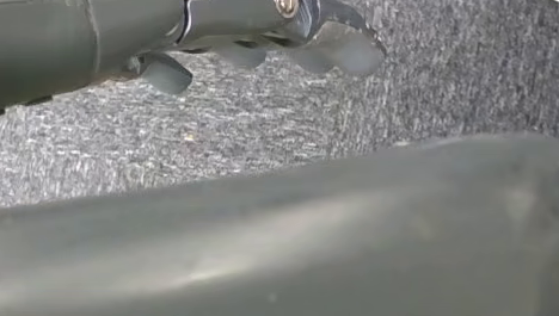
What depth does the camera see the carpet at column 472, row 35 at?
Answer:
47.3 cm
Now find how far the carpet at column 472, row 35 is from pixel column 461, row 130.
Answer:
8.8 cm
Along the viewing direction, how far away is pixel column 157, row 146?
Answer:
53.2 cm
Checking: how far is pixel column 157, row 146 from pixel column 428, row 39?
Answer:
28.3 cm
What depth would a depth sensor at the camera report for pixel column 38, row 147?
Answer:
57.3 cm
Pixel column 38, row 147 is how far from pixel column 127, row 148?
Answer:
11.9 cm
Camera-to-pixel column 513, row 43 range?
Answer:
46.3 cm
